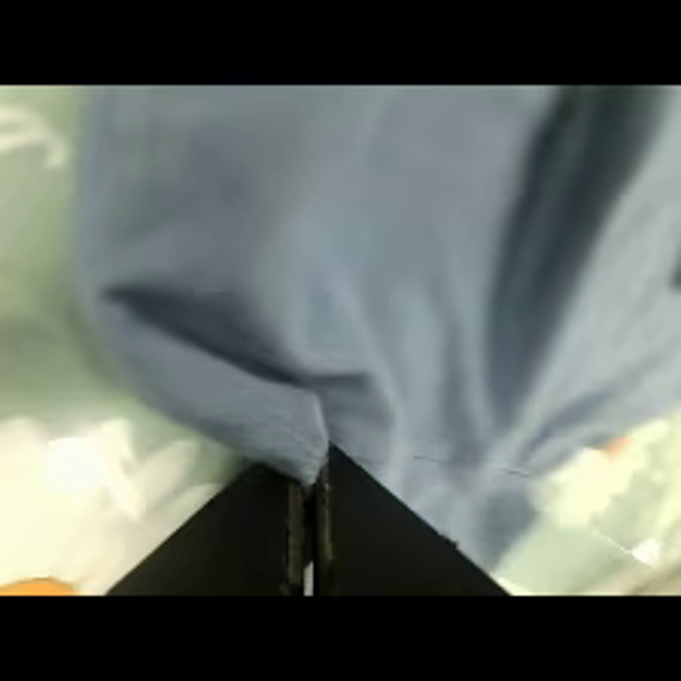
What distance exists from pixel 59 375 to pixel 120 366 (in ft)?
0.044

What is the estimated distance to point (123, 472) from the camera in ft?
0.576

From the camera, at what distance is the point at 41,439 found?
157 mm

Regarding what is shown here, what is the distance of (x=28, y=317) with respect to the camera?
0.144m

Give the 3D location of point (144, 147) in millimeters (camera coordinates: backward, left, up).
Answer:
(-142, 34, 40)

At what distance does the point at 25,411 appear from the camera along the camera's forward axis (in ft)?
0.499

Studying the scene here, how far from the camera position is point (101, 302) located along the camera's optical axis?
0.151 meters

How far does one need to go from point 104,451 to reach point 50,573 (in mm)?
33

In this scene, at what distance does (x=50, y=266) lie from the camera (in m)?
0.142

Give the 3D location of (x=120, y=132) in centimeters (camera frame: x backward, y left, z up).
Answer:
(-13.8, 3.7, 4.2)

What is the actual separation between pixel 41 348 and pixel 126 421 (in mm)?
30

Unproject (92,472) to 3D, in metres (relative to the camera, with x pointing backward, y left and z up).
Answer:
(-0.170, 0.052, -0.028)

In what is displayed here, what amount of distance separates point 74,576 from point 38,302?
74mm

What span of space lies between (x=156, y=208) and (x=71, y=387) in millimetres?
43

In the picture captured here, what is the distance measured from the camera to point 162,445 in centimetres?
18.1

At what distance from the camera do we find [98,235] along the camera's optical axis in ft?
0.475

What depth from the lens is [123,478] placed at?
0.176 m
